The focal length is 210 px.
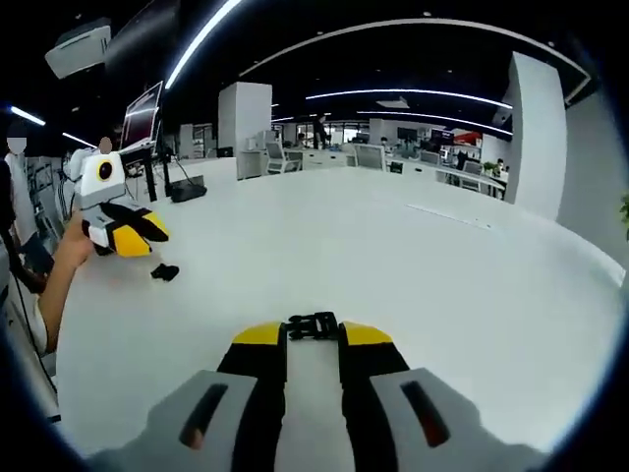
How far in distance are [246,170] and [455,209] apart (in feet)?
15.929

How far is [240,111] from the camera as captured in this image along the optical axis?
164.10 inches

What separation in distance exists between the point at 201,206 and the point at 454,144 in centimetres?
524.4

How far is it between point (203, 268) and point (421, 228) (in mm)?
310

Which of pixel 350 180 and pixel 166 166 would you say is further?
pixel 166 166

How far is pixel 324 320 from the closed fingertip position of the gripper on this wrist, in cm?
0.7

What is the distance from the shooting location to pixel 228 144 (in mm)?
4562

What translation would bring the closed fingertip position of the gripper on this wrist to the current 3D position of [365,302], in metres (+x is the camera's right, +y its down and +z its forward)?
(0.030, -0.001, 0.030)

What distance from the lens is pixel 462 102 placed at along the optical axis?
310.9cm

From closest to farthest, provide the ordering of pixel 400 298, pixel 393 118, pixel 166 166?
pixel 400 298, pixel 166 166, pixel 393 118

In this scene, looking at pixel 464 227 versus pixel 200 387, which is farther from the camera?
pixel 464 227

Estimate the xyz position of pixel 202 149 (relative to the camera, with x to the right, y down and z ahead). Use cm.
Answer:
(-296.3, -228.5, 466.3)

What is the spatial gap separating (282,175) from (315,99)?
17.862ft

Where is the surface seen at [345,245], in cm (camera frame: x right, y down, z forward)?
(3.8, 1.2, 24.7)

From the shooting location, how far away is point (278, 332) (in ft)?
0.297

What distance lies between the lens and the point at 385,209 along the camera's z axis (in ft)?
1.245

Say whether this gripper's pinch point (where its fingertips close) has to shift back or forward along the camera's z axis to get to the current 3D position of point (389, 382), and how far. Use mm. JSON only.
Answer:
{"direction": "back", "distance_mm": 73}

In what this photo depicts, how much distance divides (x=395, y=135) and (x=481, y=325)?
542.7 cm

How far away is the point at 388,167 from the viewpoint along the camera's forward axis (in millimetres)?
2481

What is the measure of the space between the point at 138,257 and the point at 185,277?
10.7 cm

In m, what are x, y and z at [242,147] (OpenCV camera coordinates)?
(-1.726, -2.112, 4.511)

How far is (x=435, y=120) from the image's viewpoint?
3.912 m

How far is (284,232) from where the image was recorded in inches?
10.89

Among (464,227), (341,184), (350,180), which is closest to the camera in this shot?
(464,227)

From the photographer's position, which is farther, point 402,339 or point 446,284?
point 446,284

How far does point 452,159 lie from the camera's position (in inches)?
139.35

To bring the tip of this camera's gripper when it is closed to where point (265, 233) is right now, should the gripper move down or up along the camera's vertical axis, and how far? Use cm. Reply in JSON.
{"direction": "up", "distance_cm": 5.8}
